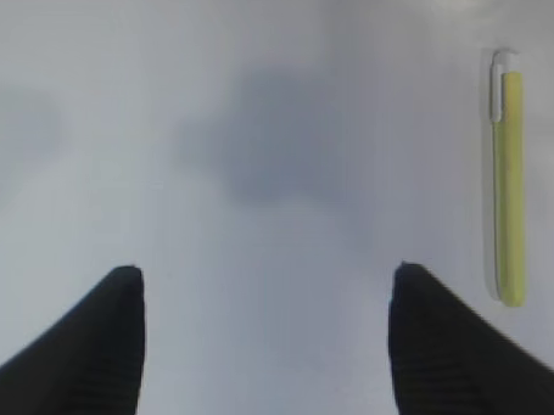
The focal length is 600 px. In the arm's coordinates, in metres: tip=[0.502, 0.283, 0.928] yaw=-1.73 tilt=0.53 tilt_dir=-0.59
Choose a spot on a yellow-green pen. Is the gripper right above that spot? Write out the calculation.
Yellow-green pen: pixel (507, 79)
Going straight down, the gripper lands at: (180, 258)
Gap right in the picture ≈ 0.164 m
Gap up in the picture ≈ 0.090 m
Picture right, in the arm's axes = (cos(yaw), sin(yaw)) = (cos(-1.73), sin(-1.73)) = (-0.159, -0.987)
Picture up, in the arm's axes = (-sin(yaw), cos(yaw)) = (0.987, -0.159)
Move = gap right × picture right + gap up × picture up = 0.164 × (-0.159, -0.987) + 0.090 × (0.987, -0.159) = (0.063, -0.176) m
New position = tip + move = (0.502, 0.283) + (0.063, -0.176) = (0.565, 0.107) m
Length of the move = √(0.063² + (-0.176)²) = 0.187 m
Lined up (within 0.02 m)? 0.187 ≥ 0.02, so no
